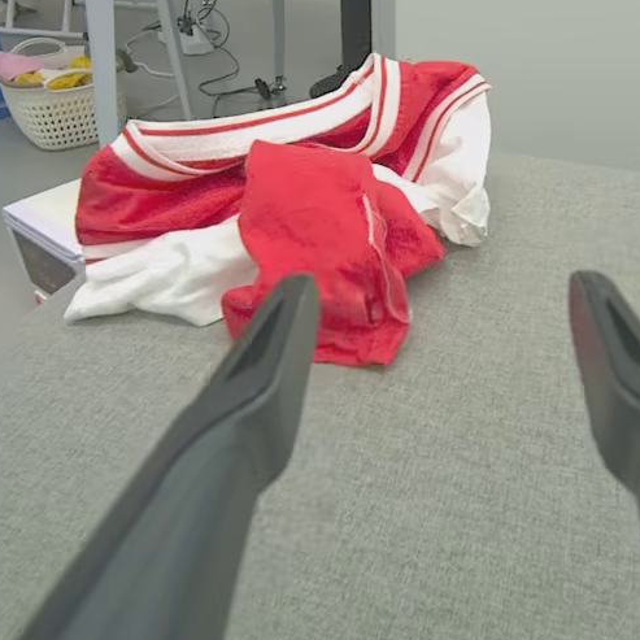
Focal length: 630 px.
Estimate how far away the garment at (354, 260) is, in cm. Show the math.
Actual size ~ 7.9 cm
Endpoints: (243, 242), (417, 271)
Size in pixels = sqrt((417 - 243)**2 + (271 - 242)**2) = 176 px
Distance from the camera = focal length * actual size / size in pixels = 630 * 7.9 / 176 = 28.3 cm
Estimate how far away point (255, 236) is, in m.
0.265
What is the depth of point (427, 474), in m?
0.225
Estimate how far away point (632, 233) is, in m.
0.358
